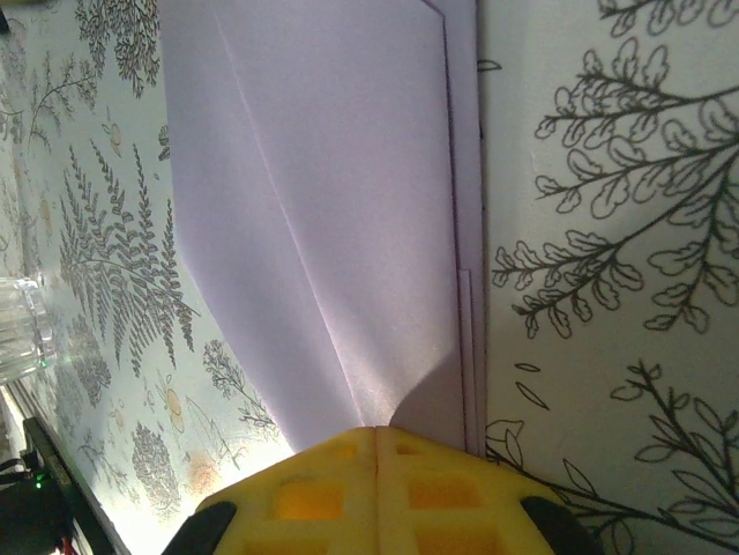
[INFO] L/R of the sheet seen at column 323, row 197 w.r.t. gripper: Left.
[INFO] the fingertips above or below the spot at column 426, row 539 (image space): Above.
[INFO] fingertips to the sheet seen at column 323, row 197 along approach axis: 18 mm.
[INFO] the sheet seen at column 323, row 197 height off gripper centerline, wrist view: Up 48 mm.
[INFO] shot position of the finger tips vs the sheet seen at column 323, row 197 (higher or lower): Lower.
